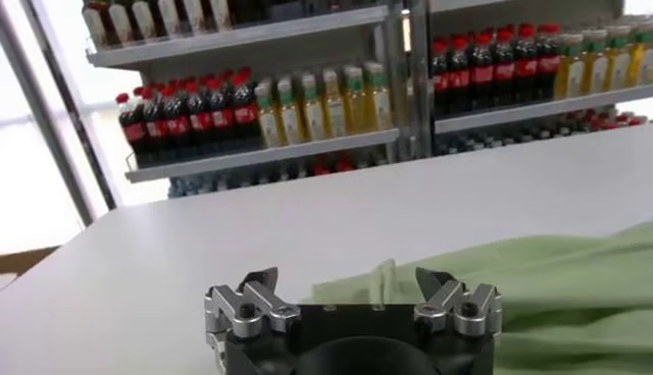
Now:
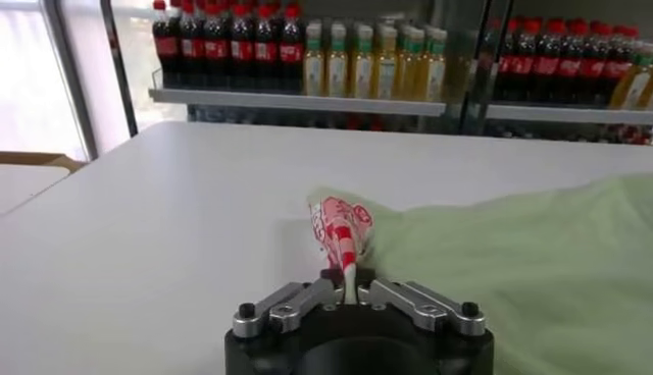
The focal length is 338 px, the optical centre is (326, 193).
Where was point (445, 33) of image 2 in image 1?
[381, 66]
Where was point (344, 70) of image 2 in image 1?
[297, 119]
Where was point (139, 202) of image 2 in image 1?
[71, 292]
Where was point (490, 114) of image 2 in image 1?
[441, 129]
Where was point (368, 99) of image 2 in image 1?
[325, 139]
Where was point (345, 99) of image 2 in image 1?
[303, 144]
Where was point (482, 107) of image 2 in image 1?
[430, 124]
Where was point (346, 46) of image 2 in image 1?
[294, 97]
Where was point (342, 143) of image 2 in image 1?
[268, 196]
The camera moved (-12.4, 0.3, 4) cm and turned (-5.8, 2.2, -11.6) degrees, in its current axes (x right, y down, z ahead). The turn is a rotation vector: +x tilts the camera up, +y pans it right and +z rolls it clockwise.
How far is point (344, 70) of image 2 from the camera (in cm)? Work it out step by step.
In image 1: (297, 119)
Lens distortion: small
Corrected for the turn = (297, 119) rotated by (5.8, -2.2, 11.6) degrees = (302, 76)
Disparity in x = 302 - 344 = -42 px
Pixels from centre = 302 - 326 = -24 px
Depth = (focal length · move right - pixels from centre · move ahead) / disparity = (338 · (-12.4) - (-24) · 4) / (-42) = (-4191.2 - (-96)) / (-42) = -4095.2 / (-42) = 97.5 cm
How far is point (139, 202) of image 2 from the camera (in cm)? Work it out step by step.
In image 1: (71, 292)
Lens distortion: small
Corrected for the turn = (71, 292) rotated by (5.8, -2.2, 11.6) degrees = (43, 204)
Disparity in x = 43 - 139 = -96 px
Pixels from centre = 43 - 326 = -283 px
Depth = (focal length · move right - pixels from centre · move ahead) / disparity = (338 · (-12.4) - (-283) · 4) / (-96) = (-4191.2 - (-1132)) / (-96) = -3059.2 / (-96) = 31.9 cm
